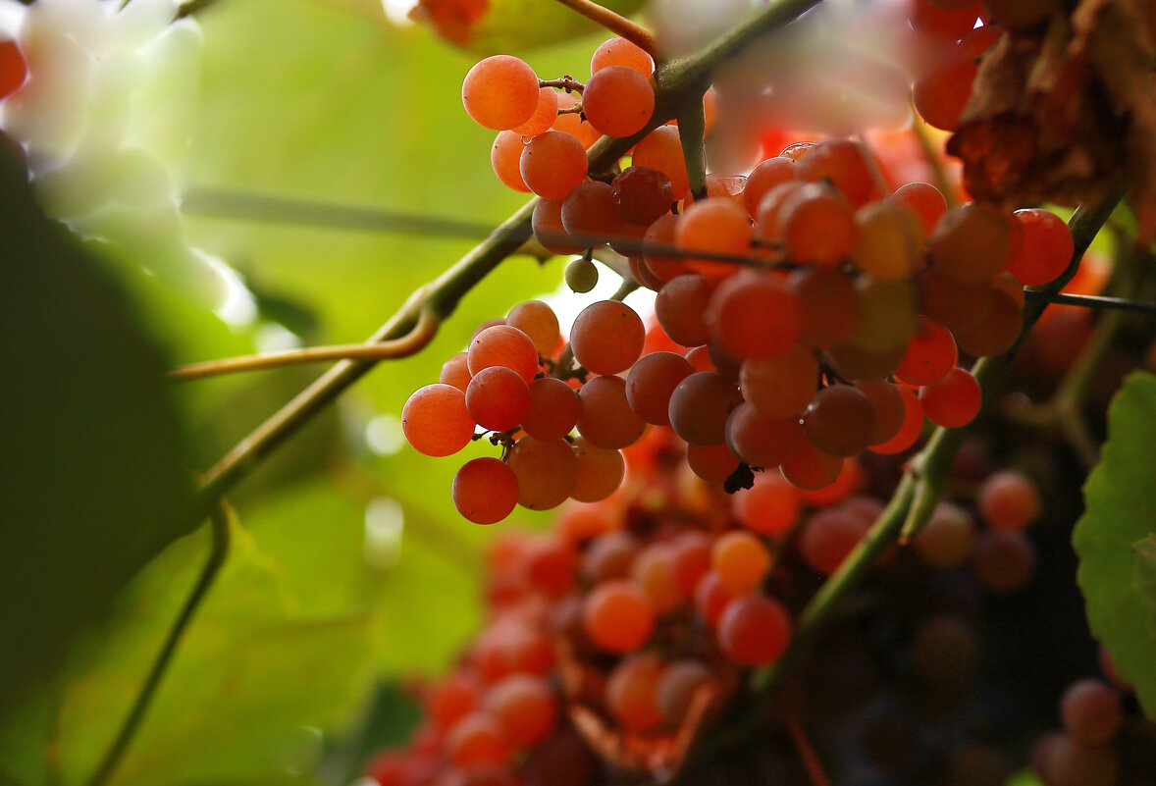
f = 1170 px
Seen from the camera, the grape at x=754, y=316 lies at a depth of 17.1 cm.
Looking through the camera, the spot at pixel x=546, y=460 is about 20.8 cm away.
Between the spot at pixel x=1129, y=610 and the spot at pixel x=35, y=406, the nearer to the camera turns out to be the spot at pixel x=35, y=406.
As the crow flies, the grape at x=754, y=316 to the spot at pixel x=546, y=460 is 5.4 cm.
